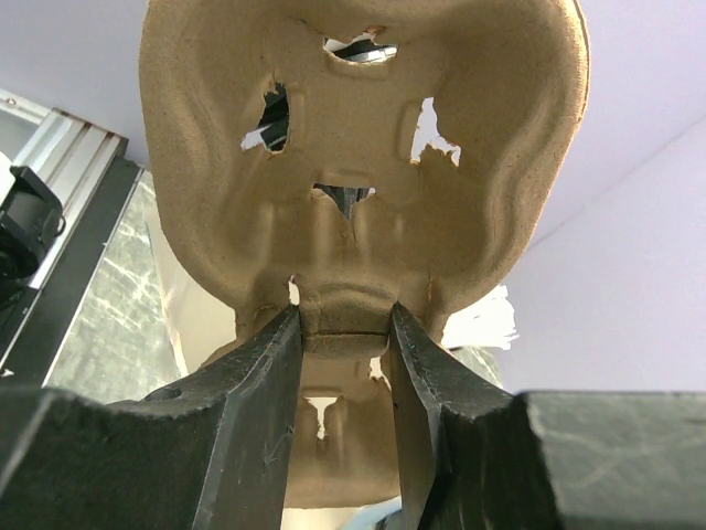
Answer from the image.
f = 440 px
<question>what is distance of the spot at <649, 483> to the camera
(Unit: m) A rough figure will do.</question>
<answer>Depth: 0.03 meters.</answer>
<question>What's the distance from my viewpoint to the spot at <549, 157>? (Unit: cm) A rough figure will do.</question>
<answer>The camera is 11 centimeters from the spot at <549, 157>.</answer>
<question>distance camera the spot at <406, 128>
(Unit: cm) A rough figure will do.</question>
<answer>I'd estimate 13 centimeters.</answer>
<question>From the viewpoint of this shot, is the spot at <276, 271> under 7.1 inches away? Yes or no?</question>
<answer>yes</answer>
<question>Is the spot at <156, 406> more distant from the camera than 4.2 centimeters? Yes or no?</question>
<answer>yes</answer>
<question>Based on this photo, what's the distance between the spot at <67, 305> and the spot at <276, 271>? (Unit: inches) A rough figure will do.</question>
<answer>I get 18 inches.</answer>
